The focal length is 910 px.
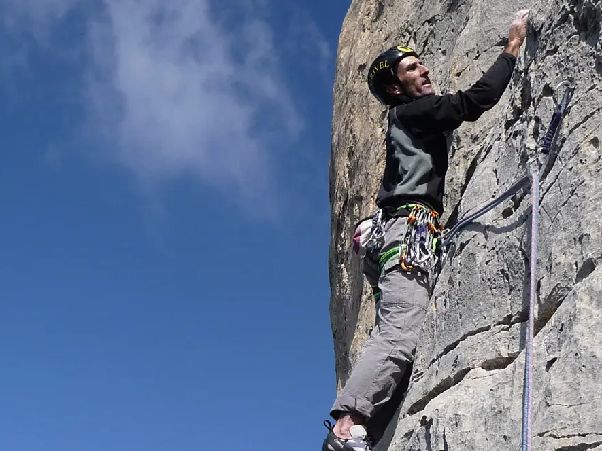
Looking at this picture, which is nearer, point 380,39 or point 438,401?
point 438,401

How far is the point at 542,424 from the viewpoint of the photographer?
3283 mm

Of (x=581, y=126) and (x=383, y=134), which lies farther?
(x=383, y=134)

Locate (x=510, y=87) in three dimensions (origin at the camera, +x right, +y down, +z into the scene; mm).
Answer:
(1100, -726, 4784)

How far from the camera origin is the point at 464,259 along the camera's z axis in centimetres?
449

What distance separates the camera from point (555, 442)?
10.5ft

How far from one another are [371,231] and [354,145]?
9.14ft

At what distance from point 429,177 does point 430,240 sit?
429 millimetres

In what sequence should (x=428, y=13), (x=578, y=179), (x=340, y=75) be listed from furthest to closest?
1. (x=340, y=75)
2. (x=428, y=13)
3. (x=578, y=179)

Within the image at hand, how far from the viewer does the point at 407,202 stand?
5.00 meters

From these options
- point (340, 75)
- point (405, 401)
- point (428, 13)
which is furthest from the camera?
point (340, 75)

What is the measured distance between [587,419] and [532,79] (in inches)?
74.3

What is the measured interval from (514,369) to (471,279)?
2.48 feet

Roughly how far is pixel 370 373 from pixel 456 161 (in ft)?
4.57

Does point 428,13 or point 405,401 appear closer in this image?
point 405,401

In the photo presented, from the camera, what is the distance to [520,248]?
4.08 metres

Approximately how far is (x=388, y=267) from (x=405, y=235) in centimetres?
19

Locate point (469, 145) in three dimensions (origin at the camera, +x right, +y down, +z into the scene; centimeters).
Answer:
(96, -46, 522)

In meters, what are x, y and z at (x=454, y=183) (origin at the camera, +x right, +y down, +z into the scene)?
(0.87, -0.24, 5.13)

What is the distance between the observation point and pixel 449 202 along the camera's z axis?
5.14 metres

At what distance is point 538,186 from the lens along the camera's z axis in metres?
4.01

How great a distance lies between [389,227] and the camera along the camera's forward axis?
196 inches

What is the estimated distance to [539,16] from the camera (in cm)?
459
